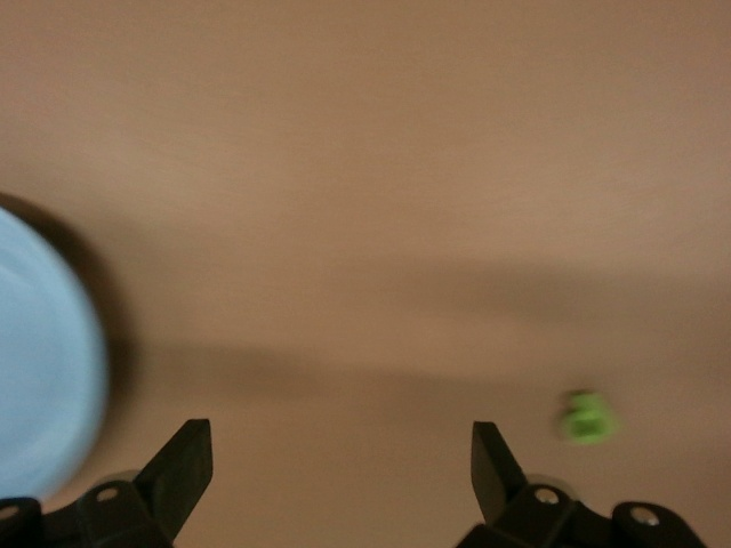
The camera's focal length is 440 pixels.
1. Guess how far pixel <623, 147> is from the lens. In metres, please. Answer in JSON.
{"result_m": 0.261}
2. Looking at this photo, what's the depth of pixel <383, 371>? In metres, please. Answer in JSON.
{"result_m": 0.274}
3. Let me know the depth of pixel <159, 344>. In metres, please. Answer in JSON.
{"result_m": 0.266}
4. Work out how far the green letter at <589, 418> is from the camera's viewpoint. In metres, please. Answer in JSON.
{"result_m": 0.277}
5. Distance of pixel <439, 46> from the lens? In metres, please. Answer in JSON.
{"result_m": 0.250}
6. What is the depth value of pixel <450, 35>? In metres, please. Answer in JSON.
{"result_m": 0.249}
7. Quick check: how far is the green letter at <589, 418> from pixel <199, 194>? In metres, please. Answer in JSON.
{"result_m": 0.275}
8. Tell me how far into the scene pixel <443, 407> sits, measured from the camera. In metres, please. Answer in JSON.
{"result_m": 0.279}
